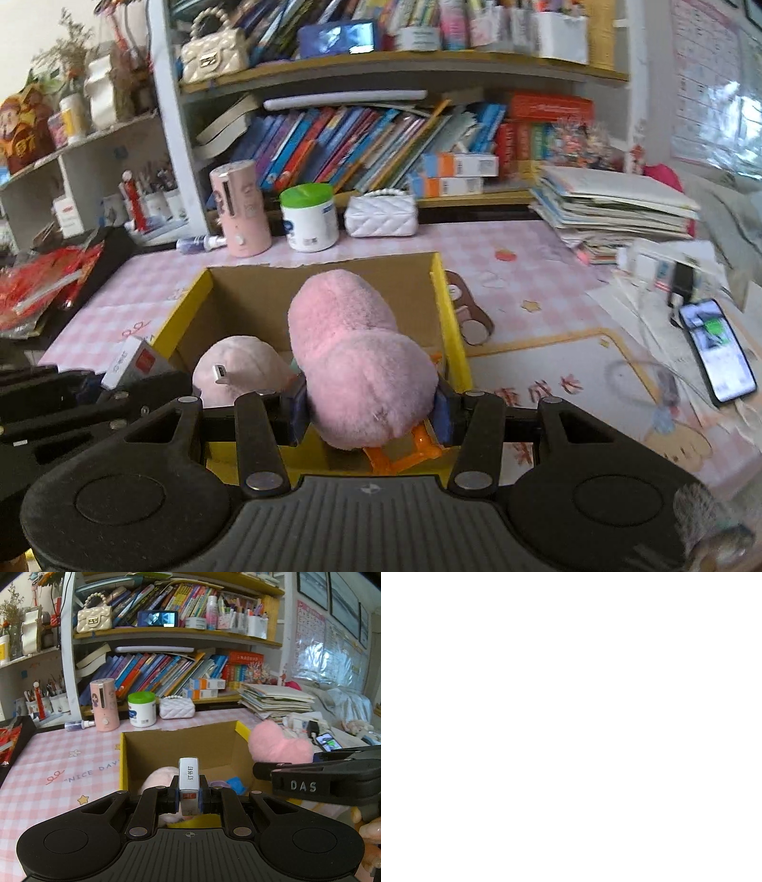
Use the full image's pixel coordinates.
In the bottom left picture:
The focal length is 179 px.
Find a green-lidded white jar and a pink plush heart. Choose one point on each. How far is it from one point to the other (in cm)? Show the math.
Green-lidded white jar: at (141, 709), depth: about 54.7 cm
Pink plush heart: at (278, 744), depth: about 16.6 cm
Offset across the image: about 26.3 cm
Depth offset = 54.7 - 16.6 = 38.1 cm
Distance = sqrt(offset across the image^2 + depth offset^2) = sqrt(26.3^2 + 38.1^2) = 46.3 cm
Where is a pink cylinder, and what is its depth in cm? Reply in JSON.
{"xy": [104, 705], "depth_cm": 50.2}
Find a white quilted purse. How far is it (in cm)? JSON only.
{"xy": [177, 707], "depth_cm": 62.2}
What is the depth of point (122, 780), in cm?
20.3
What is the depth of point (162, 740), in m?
0.34
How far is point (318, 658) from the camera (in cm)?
127.2
